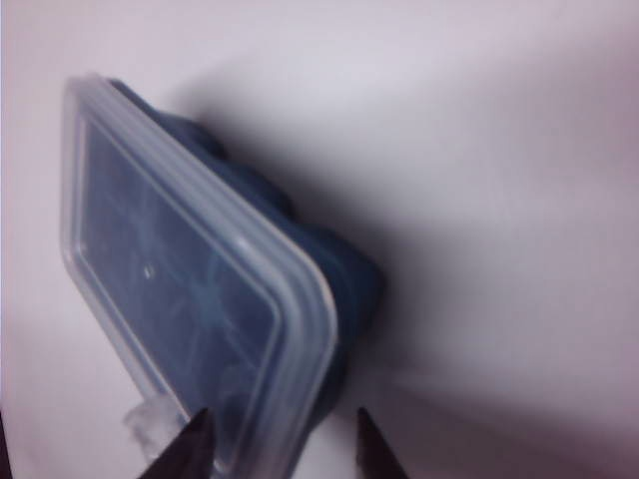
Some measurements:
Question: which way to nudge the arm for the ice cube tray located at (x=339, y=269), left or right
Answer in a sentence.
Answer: With the gripper as reference, the ice cube tray located at (x=339, y=269) sits to the right.

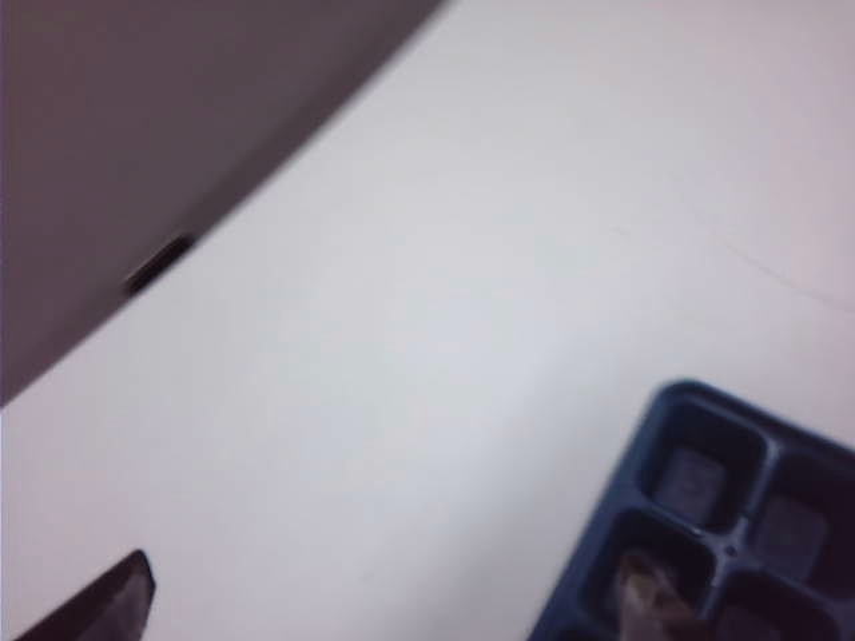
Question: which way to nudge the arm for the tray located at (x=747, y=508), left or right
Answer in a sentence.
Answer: With the gripper as reference, the tray located at (x=747, y=508) sits to the right.

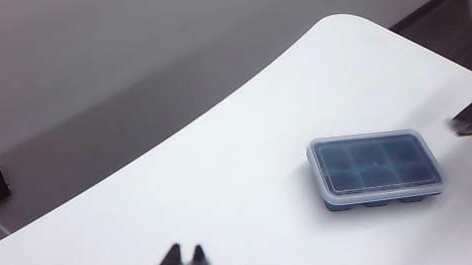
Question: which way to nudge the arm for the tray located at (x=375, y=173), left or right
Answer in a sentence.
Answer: With the gripper as reference, the tray located at (x=375, y=173) sits to the right.

